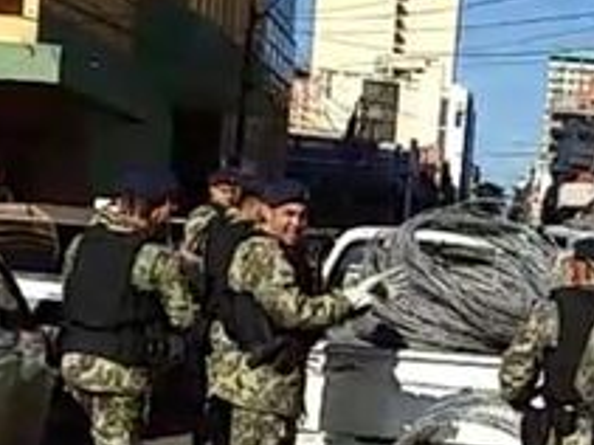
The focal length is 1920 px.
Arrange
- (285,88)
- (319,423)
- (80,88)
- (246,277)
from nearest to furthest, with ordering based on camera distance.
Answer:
(246,277)
(319,423)
(80,88)
(285,88)

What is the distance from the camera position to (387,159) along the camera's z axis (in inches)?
2997

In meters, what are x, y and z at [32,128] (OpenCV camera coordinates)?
(-4.35, -1.54, 32.35)

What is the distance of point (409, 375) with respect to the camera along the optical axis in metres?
9.65

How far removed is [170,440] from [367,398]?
3572 millimetres

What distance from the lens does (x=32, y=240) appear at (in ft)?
45.2

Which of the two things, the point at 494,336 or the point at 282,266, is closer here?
the point at 282,266

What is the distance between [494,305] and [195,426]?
2861mm

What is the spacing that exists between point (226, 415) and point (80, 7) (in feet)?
83.6

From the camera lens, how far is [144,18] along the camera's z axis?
37834mm

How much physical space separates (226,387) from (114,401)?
71 cm

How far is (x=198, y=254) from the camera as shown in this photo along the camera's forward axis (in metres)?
10.4

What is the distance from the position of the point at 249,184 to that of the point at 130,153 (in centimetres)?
2783

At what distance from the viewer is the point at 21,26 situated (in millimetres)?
30888

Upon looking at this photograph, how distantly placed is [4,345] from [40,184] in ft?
78.8

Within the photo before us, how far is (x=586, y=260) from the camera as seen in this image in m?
7.66

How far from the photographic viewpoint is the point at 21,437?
354 inches

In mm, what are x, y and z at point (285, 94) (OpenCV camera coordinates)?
(-376, -4471, 67885)

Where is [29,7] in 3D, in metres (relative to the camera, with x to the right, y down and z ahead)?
(-4.13, -3.33, 30.57)

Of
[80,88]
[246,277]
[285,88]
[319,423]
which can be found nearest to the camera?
[246,277]

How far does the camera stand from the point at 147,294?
8.67 m

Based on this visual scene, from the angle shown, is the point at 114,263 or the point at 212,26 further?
the point at 212,26

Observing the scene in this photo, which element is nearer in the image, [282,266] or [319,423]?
[282,266]
